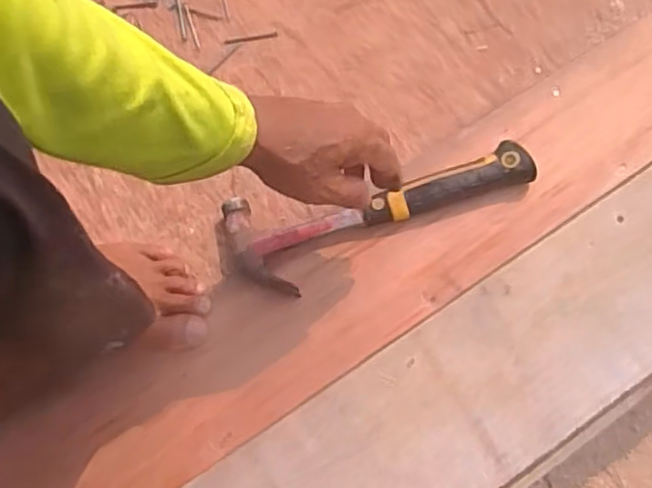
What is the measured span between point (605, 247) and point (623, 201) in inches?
2.00

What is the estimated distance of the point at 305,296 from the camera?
24.32 inches

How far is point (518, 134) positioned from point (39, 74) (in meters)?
0.46

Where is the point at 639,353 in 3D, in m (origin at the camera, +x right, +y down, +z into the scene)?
(0.263, 0.092, 0.576)

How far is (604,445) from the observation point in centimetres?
78.1

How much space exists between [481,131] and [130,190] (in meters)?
0.34

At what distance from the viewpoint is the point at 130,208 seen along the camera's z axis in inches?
26.14

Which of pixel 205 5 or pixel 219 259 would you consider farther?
pixel 205 5

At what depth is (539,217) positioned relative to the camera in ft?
2.05

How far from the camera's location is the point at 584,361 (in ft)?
1.88

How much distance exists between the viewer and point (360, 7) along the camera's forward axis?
0.70 metres

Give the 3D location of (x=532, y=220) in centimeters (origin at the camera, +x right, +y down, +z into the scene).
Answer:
(18.8, -2.1, 62.3)

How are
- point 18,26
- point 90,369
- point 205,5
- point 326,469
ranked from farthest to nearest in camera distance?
point 205,5
point 90,369
point 326,469
point 18,26

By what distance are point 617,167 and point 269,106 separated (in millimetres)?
354

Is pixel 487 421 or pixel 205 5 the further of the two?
pixel 205 5

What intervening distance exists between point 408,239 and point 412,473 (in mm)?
198

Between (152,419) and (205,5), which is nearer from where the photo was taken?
(152,419)

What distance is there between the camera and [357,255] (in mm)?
627

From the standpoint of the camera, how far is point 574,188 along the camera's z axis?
63.2 centimetres

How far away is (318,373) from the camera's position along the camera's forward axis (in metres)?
0.59

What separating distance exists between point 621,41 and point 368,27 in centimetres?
25.3

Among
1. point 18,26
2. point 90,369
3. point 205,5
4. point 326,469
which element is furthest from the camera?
point 205,5

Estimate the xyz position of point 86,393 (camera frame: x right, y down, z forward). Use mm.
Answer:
(-206, 129, 619)
